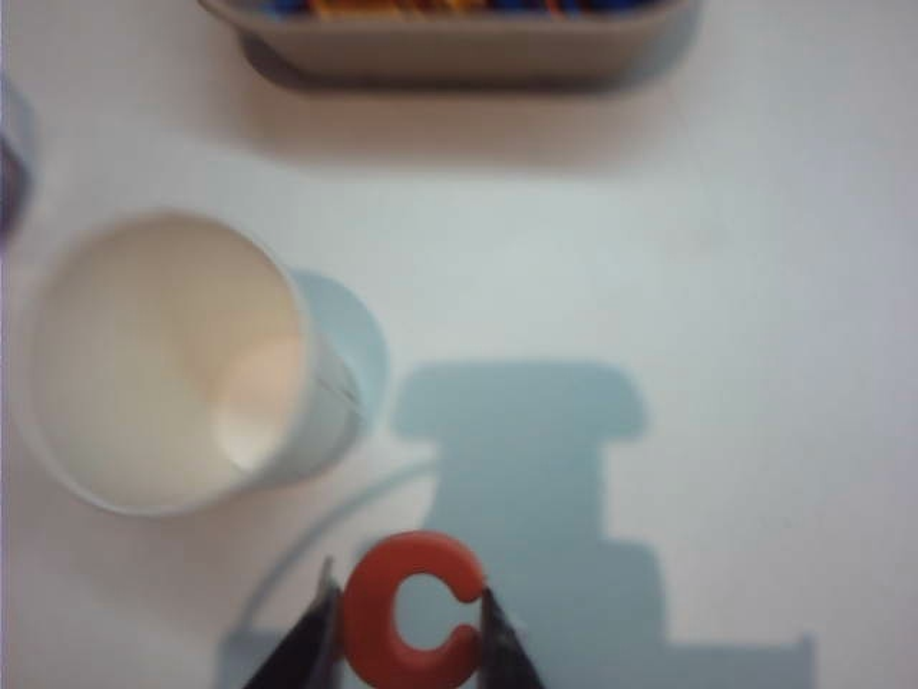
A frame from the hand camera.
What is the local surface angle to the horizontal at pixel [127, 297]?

81°.

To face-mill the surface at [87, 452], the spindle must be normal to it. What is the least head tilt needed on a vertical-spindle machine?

84°.

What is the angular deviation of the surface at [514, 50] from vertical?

16°.

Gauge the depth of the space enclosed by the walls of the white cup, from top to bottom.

8.2 cm.

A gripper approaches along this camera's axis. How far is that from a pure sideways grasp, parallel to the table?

75°.

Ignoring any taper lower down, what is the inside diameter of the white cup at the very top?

6.9 cm.

